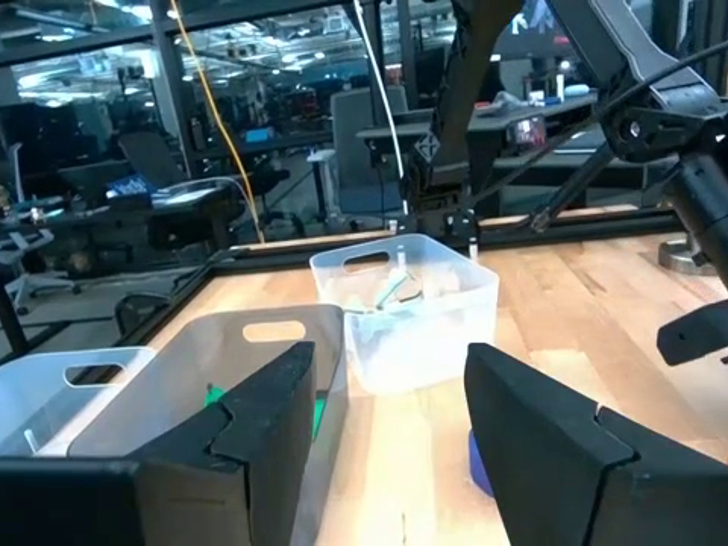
Input: depth check: point 103,35 vs point 120,210, which is farther
Output: point 103,35
Input: Tell me if point 690,346 is nearer to the camera than 20 centimetres. (yes/no)
Output: no
Input: Which one is more distant from the lens: point 58,106 or point 407,346?
Output: point 58,106
Input: Of point 187,296 and point 216,73, is the latter farther from the camera? (yes/no)
Output: yes
Input: Please give distance of point 187,296 from point 690,346. Roughly is fine. Spell it out.
Output: sixty-three centimetres
